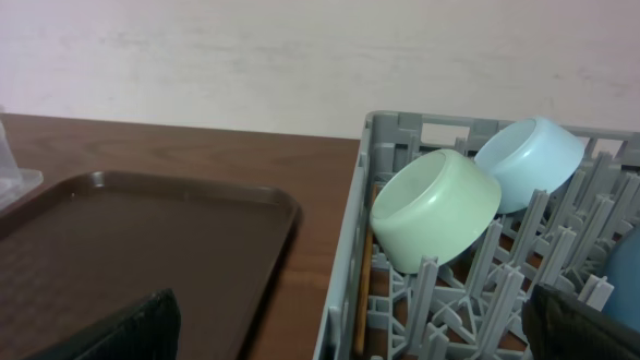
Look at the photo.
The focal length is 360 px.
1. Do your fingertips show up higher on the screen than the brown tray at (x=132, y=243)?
No.
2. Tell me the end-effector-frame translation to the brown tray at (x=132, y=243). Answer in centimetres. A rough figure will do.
Go 22 cm to the left, 13 cm down and 23 cm forward.
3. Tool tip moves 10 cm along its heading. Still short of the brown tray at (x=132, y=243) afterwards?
Yes
